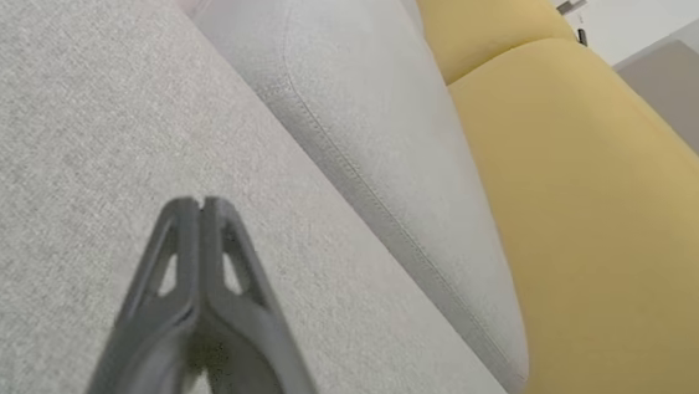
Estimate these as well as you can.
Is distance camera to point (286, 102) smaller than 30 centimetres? No.
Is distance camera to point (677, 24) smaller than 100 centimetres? No.
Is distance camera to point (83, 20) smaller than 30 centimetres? Yes.
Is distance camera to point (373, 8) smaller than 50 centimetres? No.
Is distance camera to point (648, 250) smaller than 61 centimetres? No.
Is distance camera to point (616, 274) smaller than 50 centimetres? No.
